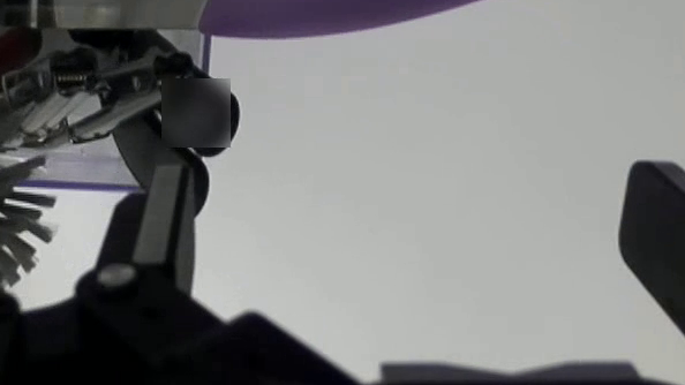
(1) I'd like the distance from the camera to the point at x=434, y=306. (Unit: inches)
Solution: I'd estimate 21 in.
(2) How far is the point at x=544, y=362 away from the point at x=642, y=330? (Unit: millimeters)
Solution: About 80 mm apart.
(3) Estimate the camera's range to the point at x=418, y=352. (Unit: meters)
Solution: That's 0.54 m.
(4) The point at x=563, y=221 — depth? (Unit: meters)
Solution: I'd say 0.57 m.
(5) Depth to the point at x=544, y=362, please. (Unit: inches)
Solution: The camera is 23 in from the point at x=544, y=362.
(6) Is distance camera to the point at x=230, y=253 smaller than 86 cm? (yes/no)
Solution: Yes
